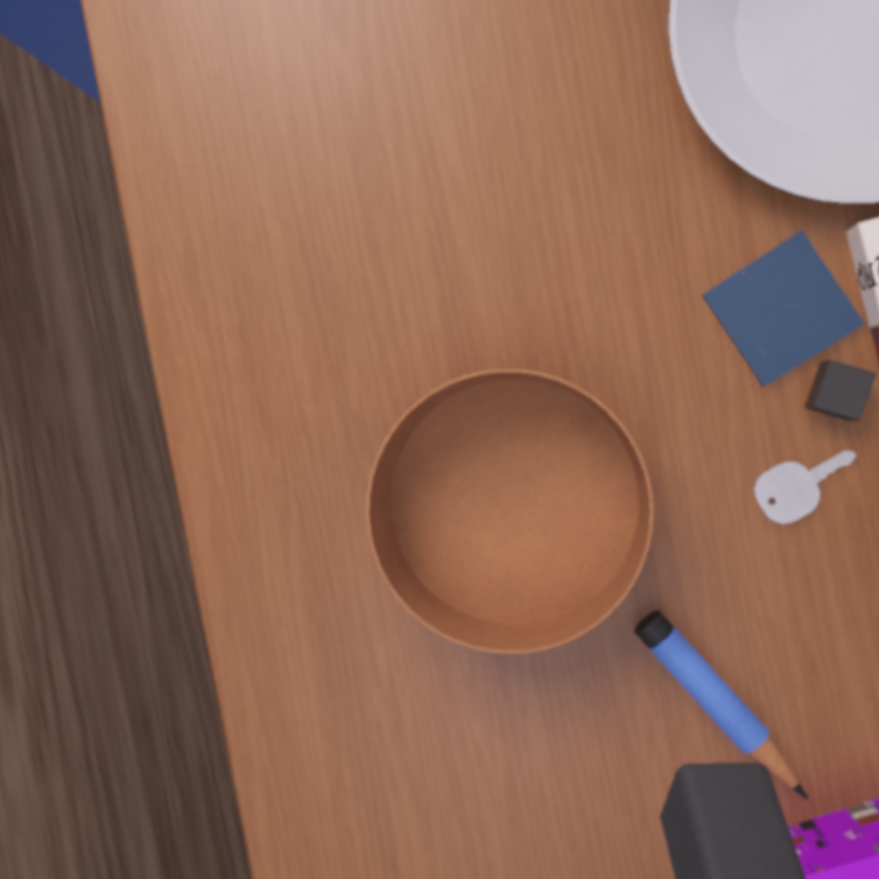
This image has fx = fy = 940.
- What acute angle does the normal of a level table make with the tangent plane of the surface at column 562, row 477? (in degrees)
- About 90°.
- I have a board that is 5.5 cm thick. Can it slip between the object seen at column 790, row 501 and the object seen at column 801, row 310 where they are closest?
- No.
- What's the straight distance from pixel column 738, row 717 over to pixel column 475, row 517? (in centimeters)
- About 16.0 cm.
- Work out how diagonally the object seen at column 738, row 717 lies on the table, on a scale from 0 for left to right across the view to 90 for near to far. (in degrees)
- About 48°.
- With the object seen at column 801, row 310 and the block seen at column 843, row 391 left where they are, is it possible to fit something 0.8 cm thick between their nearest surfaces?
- No.
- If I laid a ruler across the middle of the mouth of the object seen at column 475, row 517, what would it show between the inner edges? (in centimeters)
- About 12.9 cm.
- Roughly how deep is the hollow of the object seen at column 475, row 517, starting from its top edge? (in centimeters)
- About 5.1 cm.
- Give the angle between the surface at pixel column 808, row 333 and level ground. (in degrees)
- About 0°.
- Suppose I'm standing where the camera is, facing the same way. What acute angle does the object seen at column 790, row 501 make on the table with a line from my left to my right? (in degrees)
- About 32°.
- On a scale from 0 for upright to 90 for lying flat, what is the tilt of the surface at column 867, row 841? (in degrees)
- About 0°.
